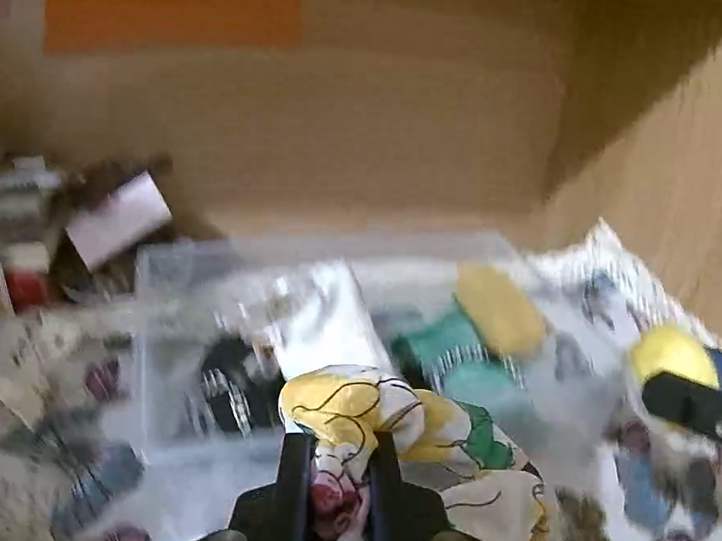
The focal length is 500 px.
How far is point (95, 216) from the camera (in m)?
0.307
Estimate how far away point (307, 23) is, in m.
0.356
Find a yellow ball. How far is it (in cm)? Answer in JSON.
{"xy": [665, 350], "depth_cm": 17.3}
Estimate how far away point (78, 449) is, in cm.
24.2
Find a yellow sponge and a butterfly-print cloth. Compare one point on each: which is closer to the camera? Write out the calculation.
Yellow sponge: at (513, 328), depth ≈ 31.1 cm
Butterfly-print cloth: at (24, 473), depth ≈ 22.0 cm
Compare the depths: 22.0 < 31.1
Answer: butterfly-print cloth
